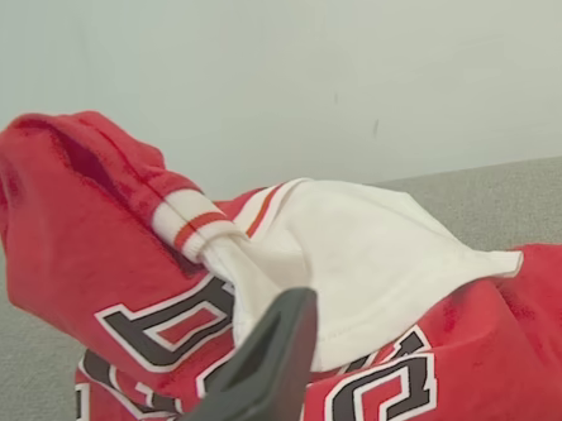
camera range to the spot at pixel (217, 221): 218 mm.
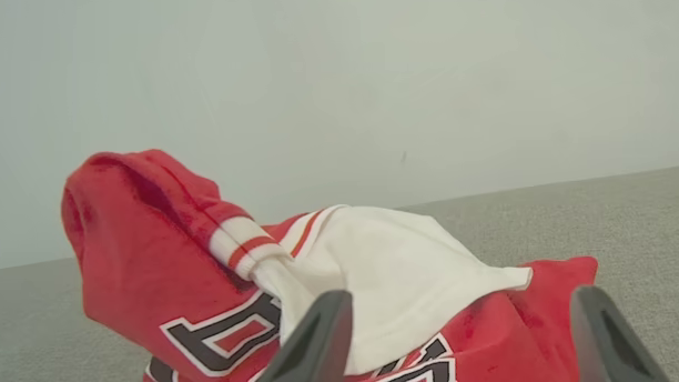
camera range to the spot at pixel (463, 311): 223 mm.
